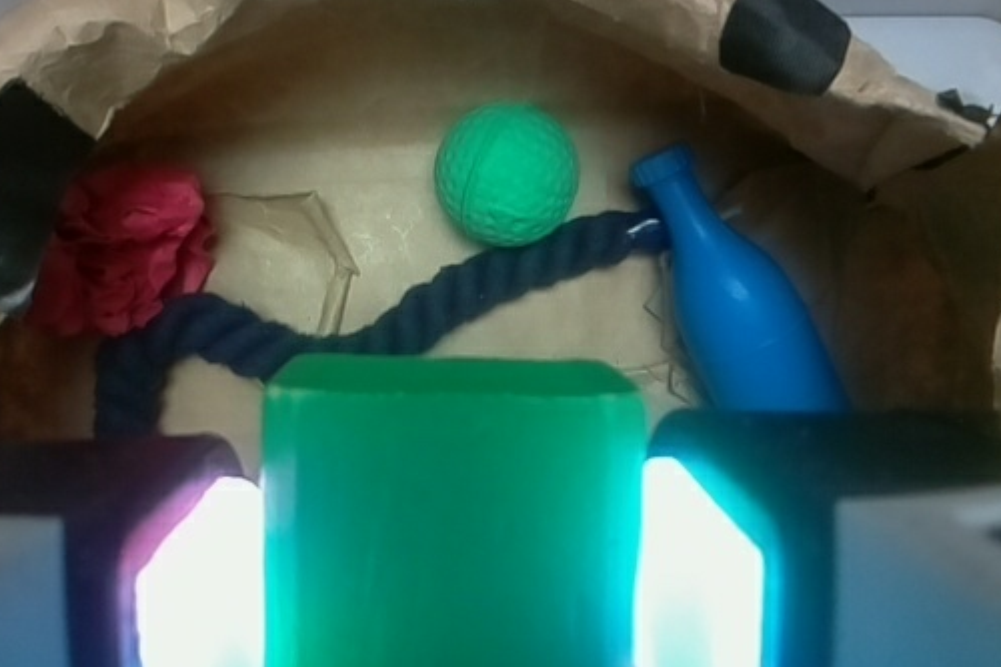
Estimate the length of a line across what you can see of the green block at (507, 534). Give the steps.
True size ≈ 3.9 cm
Edge pixels: (265, 534), (639, 534)
Apparent size = 639 − 265 = 374 px
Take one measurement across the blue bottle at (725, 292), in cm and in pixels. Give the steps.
True size ≈ 3.1 cm
Edge pixels: (675, 316), (780, 267)
Apparent size = √((780 − 675)² + (316 − 267)²) = 116 px
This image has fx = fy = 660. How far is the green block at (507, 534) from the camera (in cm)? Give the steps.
Distance from the camera = focal length × true size ÷ apparent size = 660 × 3.9 ÷ 374 = 6.9 cm
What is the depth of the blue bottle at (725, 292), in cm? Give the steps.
Distance from the camera = focal length × true size ÷ apparent size = 660 × 3.1 ÷ 116 = 17.6 cm
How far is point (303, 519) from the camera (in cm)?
6.8
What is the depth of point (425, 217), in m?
0.207
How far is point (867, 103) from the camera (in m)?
0.095
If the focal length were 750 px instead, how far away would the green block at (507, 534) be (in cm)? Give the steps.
Distance from the camera = focal length × true size ÷ apparent size = 750 × 3.9 ÷ 374 = 7.8 cm
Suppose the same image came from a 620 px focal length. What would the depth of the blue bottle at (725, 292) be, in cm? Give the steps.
Distance from the camera = focal length × true size ÷ apparent size = 620 × 3.1 ÷ 116 = 16.6 cm
